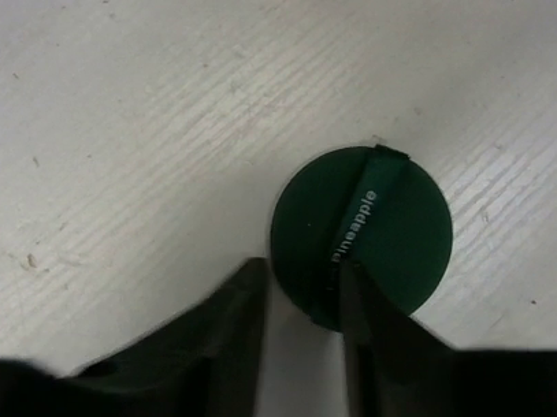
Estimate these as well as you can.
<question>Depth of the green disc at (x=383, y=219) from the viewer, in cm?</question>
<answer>Around 14.7 cm.</answer>
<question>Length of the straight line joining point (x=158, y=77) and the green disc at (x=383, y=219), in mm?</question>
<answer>It's about 73 mm.</answer>
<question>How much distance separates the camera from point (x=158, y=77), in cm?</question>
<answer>Maybe 14.8 cm.</answer>
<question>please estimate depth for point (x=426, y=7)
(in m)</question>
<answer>About 0.150 m.</answer>
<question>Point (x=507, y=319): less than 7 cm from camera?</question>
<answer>No.</answer>
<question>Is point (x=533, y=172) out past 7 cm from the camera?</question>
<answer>Yes.</answer>
